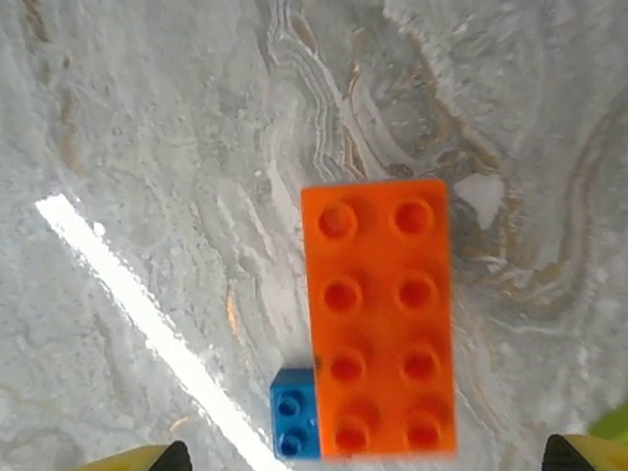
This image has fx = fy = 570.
Could you check if the spot at pixel x=457, y=82 is closer to the camera than 10 centimeters? Answer yes or no.

No

Could you check if the orange toy block seen at x=376, y=320 is closer to the camera than 6 centimeters? Answer yes or no.

No

Could you check if the spot at pixel x=347, y=123 is closer to the camera than 43 centimeters? Answer yes or no.

Yes

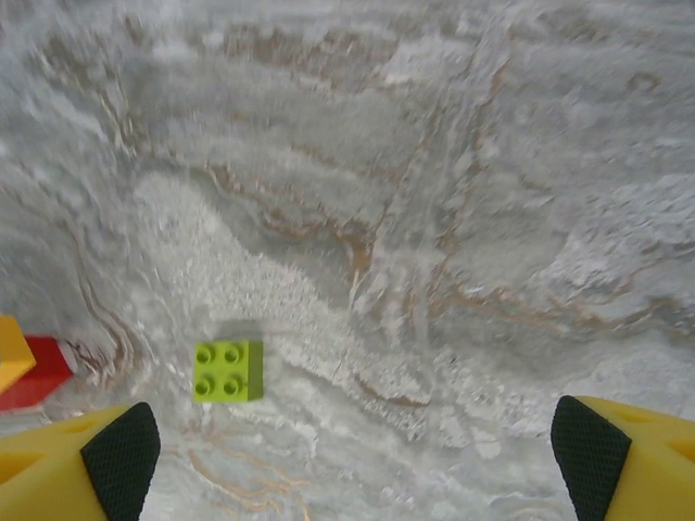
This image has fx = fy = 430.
Could you check if the spot at pixel x=653, y=230 is closer to the camera than 38 centimeters? Answer yes or no.

Yes

Could you check if the lime green brick seen at x=227, y=370 is closer to the camera than 43 centimeters? Answer yes or no.

Yes

Could you check if the spot at pixel x=640, y=307 is closer to the camera than 40 centimeters? Answer yes or no.

Yes

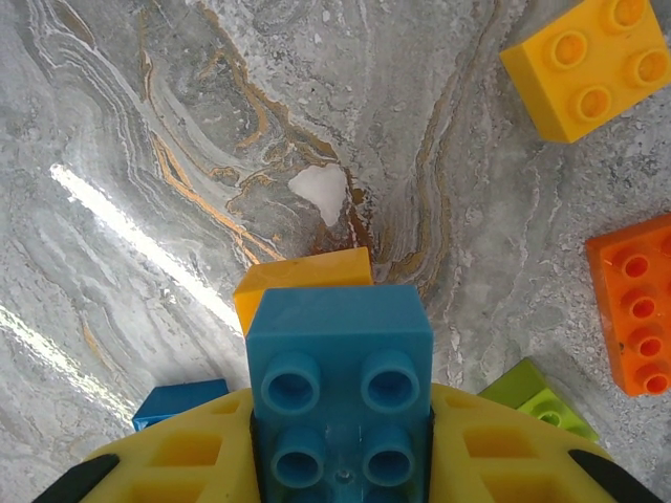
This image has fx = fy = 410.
Could you check if the yellow brick seen at x=587, y=67 is closer to the camera than 7.7 centimeters? Answer yes or no.

No

Could you check if the orange brick seen at x=635, y=304 is closer to the camera than 30 centimeters? Answer yes or no.

Yes

Could you check if the blue brick seen at x=340, y=356 is closer to the camera than 18 centimeters? Answer yes or no.

Yes

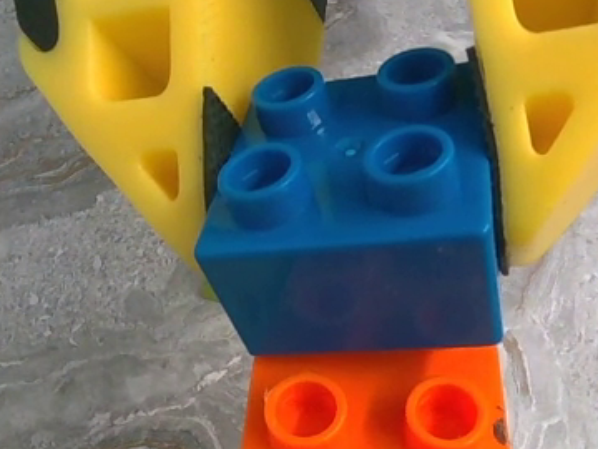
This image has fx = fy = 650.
Could you check if the blue brick seen at x=354, y=230 is closer to the camera than 10 centimeters? Answer yes or no.

Yes

Could you check if the spot at pixel x=228, y=202 is closer to the camera than 4.4 centimeters? Answer yes or no.

No

Could you check if the spot at pixel x=407, y=42 is closer to the camera than 20 centimeters? Answer yes or no.

No

